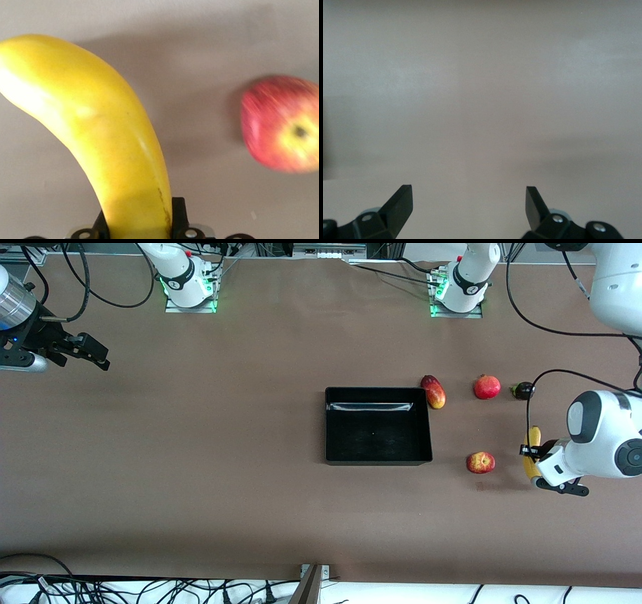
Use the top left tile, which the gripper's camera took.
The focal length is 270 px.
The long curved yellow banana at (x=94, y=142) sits 0.11 m from the camera.
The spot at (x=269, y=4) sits 0.21 m from the camera.
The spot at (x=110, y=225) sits 0.13 m from the camera.
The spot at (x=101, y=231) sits 0.13 m from the camera.
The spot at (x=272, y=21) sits 0.21 m from the camera.
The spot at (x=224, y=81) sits 0.23 m from the camera.
